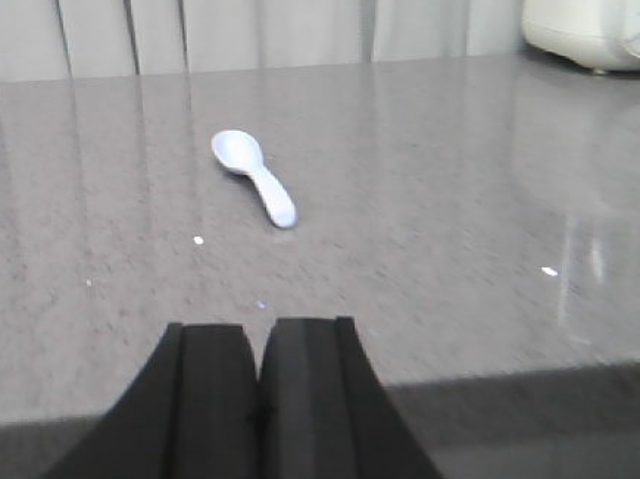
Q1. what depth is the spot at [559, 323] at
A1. Somewhere near 37.2 cm.

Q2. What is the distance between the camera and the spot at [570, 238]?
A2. Depth: 45.6 cm.

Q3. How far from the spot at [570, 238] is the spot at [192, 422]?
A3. Roughly 40.2 cm.

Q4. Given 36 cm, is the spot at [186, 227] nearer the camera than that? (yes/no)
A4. No

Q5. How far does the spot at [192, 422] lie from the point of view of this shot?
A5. It's roughly 9.1 cm from the lens.

